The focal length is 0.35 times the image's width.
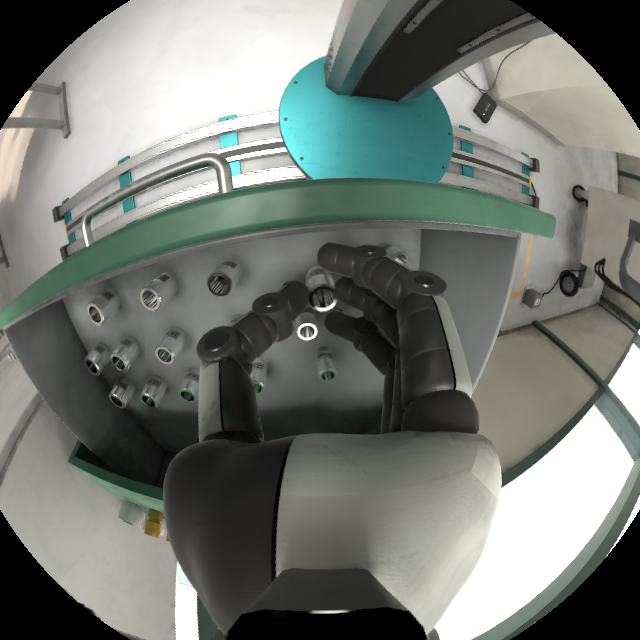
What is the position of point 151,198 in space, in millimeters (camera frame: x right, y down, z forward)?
(-603, -435, 558)

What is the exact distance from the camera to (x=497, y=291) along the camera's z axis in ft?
0.341

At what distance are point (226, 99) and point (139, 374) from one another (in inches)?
32.36

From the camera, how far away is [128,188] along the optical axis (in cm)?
9.7

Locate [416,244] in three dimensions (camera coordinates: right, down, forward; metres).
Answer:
(0.090, -0.071, 0.189)

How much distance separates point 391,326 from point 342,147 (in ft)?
1.548

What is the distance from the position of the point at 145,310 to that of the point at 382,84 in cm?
55.3

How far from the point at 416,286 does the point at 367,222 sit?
0.028 meters

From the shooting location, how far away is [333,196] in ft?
0.188

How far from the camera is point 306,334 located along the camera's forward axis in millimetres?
189

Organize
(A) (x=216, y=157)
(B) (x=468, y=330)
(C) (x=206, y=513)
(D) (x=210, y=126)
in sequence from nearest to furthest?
(C) (x=206, y=513)
(A) (x=216, y=157)
(B) (x=468, y=330)
(D) (x=210, y=126)

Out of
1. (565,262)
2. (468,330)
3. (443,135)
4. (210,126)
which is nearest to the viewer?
(468,330)

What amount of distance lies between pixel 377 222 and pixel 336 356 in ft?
0.611

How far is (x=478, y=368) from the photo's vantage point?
12.7cm

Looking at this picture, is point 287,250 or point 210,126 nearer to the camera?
point 287,250

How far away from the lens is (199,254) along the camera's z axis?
172mm

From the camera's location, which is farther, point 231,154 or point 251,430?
point 231,154

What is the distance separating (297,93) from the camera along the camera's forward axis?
305 mm

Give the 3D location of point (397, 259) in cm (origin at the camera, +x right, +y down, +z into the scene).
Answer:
(6.4, -5.0, 17.4)

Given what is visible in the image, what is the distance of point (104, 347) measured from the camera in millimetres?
197

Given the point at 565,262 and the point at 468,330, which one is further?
the point at 565,262

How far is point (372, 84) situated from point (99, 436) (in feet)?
2.547

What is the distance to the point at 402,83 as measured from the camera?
23.6 cm
